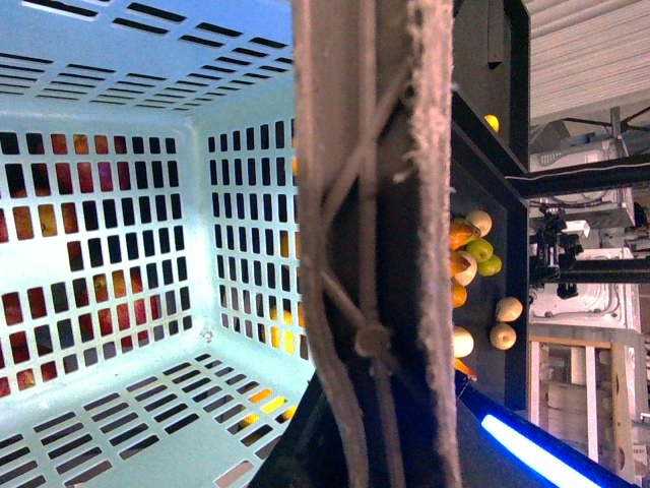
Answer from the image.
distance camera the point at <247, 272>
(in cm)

33.9 cm

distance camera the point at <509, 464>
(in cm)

6.6 cm

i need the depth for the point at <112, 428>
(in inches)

10.8 in

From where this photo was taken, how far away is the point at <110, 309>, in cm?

31.1 cm

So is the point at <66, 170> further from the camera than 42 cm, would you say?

No

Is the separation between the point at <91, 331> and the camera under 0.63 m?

Yes

